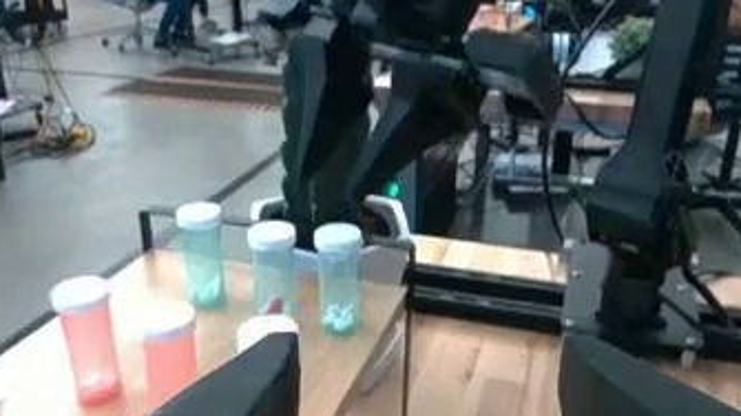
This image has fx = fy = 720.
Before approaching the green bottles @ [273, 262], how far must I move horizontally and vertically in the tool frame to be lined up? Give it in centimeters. 7.1 cm to the left; 9.3 cm down
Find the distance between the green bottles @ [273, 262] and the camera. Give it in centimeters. ~40.9 cm
